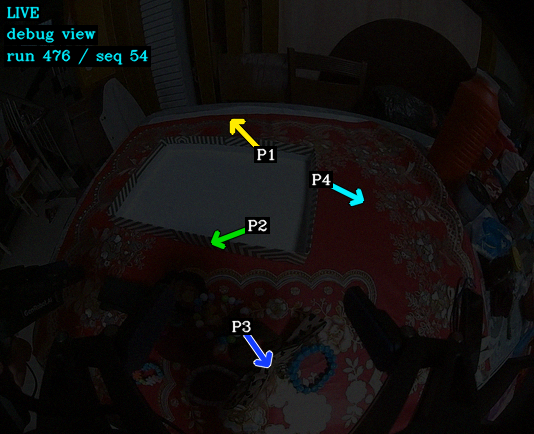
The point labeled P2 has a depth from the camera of 26 cm.
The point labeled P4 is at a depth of 34 cm.
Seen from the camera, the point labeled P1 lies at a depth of 50 cm.
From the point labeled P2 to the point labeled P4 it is 27 cm.
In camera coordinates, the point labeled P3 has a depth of 18 cm.
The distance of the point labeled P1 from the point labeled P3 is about 54 cm.
